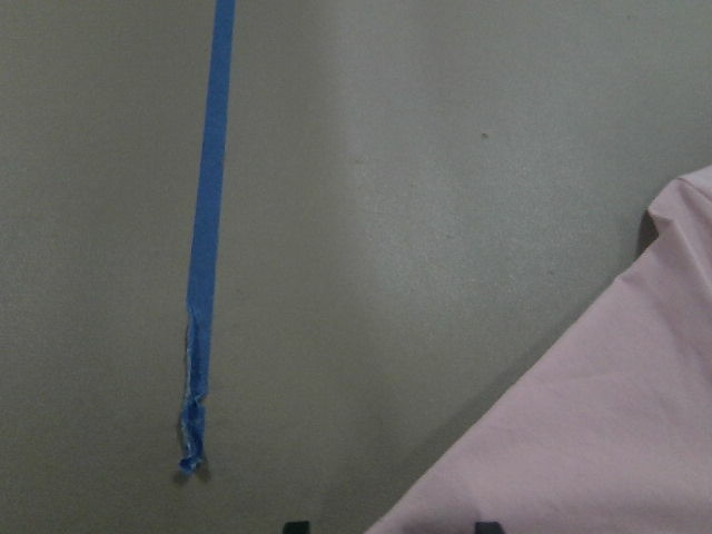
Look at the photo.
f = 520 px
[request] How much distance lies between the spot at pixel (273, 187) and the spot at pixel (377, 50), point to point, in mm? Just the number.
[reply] 96
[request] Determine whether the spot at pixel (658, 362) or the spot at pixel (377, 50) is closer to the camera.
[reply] spot at pixel (658, 362)
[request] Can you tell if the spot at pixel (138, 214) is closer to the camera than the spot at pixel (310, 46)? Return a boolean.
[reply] True
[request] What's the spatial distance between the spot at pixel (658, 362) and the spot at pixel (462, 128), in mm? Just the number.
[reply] 127
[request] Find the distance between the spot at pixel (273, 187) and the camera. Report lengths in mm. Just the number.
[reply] 218
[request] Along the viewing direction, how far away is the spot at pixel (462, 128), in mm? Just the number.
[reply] 239
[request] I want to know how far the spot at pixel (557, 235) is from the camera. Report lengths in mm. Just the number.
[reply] 216
